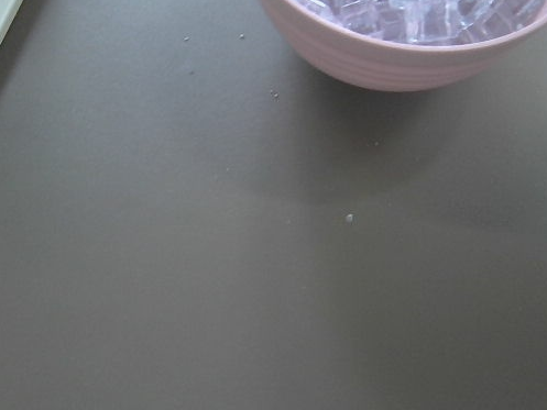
Which one is less deep in the scene, point (13,132) or point (353,75)?
Point (353,75)
From where this photo was taken, how far away is point (433,356)? [centimetres] Roughly is fine.
About 29 cm
Measure point (58,89) to point (353,75), straight line. [centimetres] Roughly is fine.
About 19 cm
Is the camera closer to point (371,45) than to point (349,192)?
Yes
Q: distance between point (13,132) and point (222,355)? [centimetres] Roughly is fine.
About 18 cm
